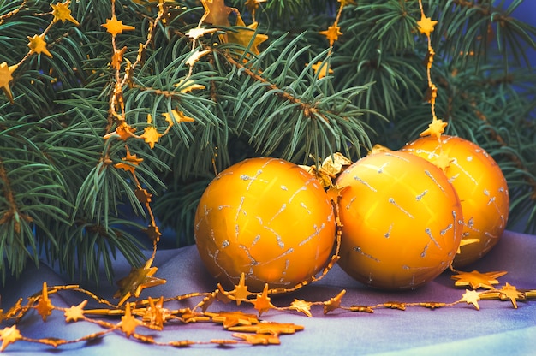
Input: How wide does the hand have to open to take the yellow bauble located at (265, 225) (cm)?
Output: 5.9cm
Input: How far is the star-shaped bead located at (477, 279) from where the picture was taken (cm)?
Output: 48.0cm
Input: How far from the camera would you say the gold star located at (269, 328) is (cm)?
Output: 40.7cm
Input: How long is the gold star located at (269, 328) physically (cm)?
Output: 2.9cm
